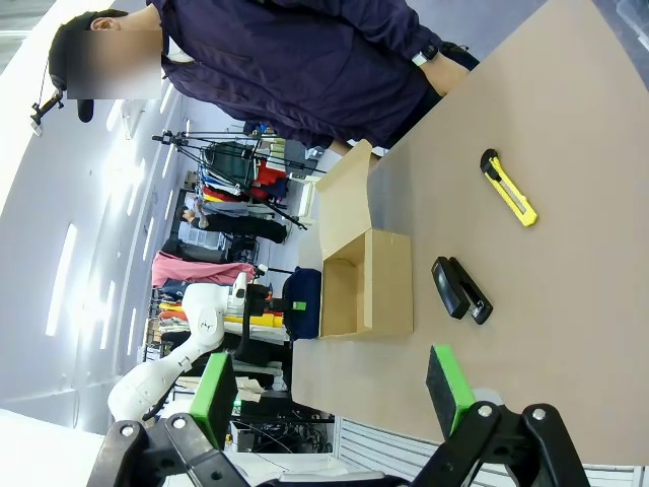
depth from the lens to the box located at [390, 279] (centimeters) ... 63
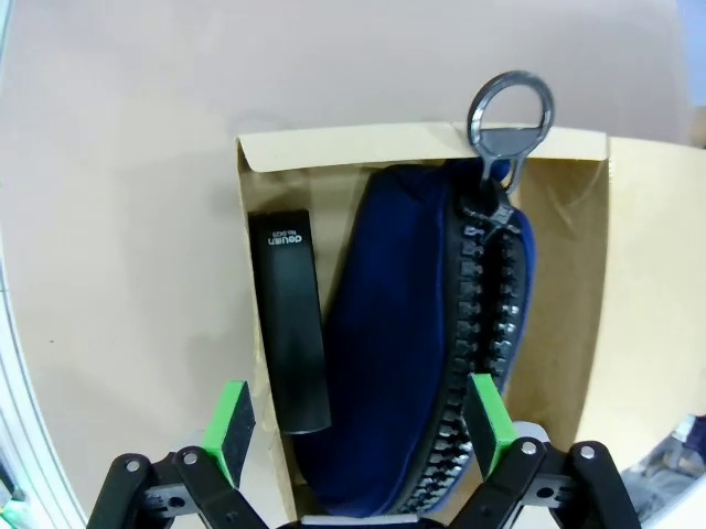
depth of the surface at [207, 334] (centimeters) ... 24
